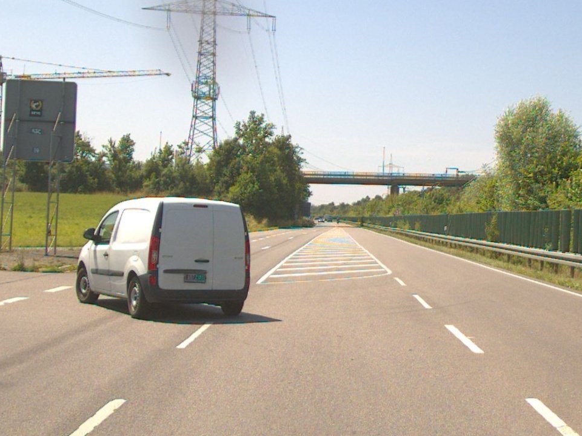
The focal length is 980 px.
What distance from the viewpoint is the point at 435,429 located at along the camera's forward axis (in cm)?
709

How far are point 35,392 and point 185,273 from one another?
5822 millimetres

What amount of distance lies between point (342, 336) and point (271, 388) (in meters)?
4.08

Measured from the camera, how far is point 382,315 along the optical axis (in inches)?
622

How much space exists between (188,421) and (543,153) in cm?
4010

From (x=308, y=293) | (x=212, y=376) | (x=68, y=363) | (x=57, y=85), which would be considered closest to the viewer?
(x=212, y=376)

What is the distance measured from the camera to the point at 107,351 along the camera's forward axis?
11264mm

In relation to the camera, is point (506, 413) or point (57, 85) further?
point (57, 85)

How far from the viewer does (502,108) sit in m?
47.8

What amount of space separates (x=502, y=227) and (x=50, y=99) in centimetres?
1783

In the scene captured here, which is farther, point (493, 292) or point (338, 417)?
point (493, 292)

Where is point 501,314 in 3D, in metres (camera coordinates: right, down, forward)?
(3.52, 1.54, 16.14)

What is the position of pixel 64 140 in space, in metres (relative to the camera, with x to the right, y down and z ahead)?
(-7.38, -2.43, 32.83)

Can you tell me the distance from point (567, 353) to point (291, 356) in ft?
10.8

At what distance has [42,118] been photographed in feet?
108

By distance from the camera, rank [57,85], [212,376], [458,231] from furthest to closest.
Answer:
[458,231] > [57,85] > [212,376]

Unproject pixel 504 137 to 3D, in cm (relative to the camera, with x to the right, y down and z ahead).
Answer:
(1056, -377, 4764)

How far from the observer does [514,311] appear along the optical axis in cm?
1663

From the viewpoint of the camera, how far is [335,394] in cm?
864

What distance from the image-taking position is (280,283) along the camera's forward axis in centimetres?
2363

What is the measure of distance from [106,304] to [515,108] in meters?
35.0

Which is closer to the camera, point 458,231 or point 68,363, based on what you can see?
point 68,363

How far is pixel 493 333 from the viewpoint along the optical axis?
13.4 m
